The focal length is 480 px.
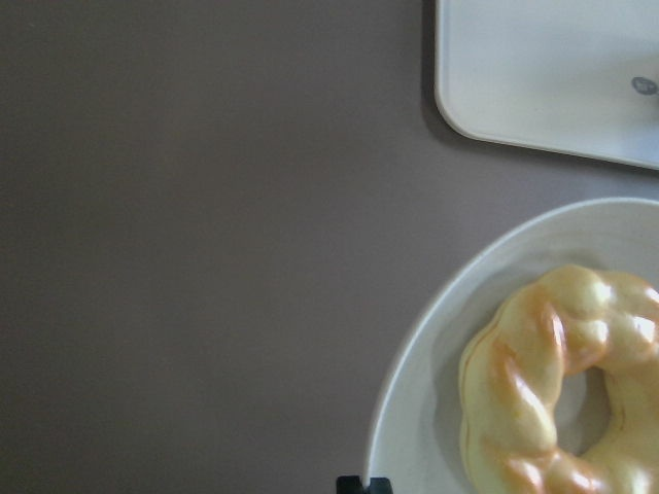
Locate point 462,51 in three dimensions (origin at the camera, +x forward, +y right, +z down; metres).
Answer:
(0.382, 0.106, -0.158)

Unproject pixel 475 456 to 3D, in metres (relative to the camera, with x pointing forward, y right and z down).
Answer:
(0.176, 0.053, 0.076)

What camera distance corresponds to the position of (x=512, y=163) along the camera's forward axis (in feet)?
1.259

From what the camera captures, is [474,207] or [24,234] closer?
[24,234]

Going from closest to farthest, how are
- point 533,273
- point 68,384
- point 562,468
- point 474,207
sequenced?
point 562,468 → point 533,273 → point 68,384 → point 474,207

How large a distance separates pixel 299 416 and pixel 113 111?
0.750ft

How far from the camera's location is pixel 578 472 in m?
0.170

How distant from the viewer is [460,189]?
367mm

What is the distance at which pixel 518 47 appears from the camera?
1.308ft

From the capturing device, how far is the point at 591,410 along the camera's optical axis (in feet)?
0.644

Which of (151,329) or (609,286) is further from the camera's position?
(151,329)

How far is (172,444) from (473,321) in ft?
0.656

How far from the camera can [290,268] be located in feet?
1.058

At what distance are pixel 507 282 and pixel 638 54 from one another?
1.229 ft

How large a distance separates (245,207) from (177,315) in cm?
8.2

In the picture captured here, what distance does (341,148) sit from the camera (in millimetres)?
344

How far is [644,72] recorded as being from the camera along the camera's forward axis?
436mm

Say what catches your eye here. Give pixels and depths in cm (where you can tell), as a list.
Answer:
- donut (566, 380)
- plate (422, 413): 19.0 cm
